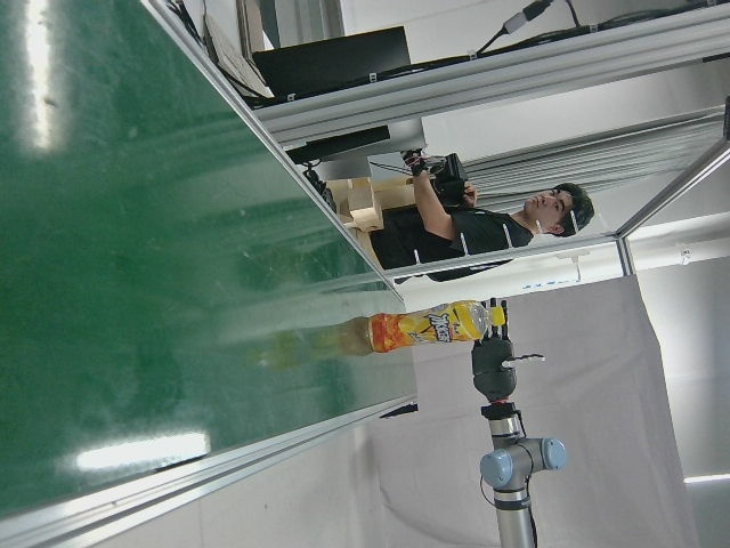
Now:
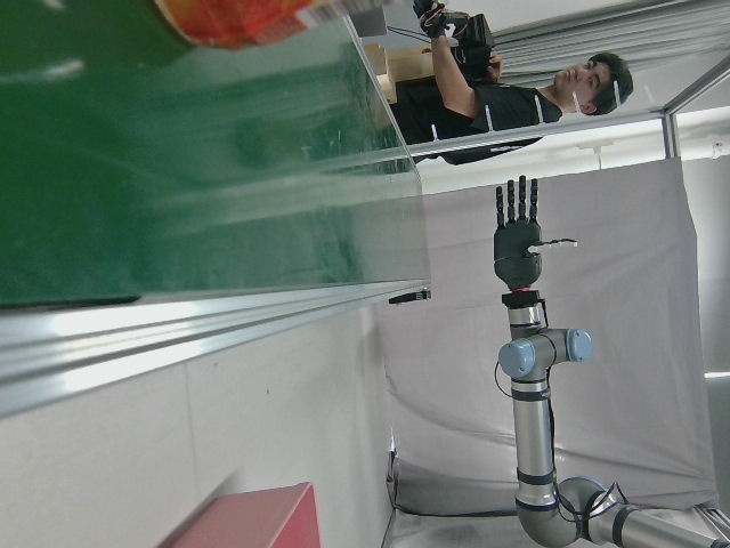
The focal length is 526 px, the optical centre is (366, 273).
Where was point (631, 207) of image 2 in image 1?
[597, 320]
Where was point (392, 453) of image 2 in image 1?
out of view
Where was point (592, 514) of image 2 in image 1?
out of view
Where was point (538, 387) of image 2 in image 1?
[518, 496]
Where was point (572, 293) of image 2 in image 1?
[551, 402]
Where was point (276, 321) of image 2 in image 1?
[275, 458]
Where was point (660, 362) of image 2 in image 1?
[641, 468]
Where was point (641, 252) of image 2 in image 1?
[611, 362]
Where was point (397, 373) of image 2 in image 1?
[390, 485]
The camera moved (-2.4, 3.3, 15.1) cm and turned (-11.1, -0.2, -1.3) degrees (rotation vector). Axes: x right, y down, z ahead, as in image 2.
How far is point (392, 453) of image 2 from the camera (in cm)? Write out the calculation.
Same point in image 1: out of view, so can't triangulate
Depth by eye ≈ 163.2 cm
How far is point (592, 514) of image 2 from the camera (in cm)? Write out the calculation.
Same point in image 1: out of view, so can't triangulate
Depth by eye ≈ 114.6 cm
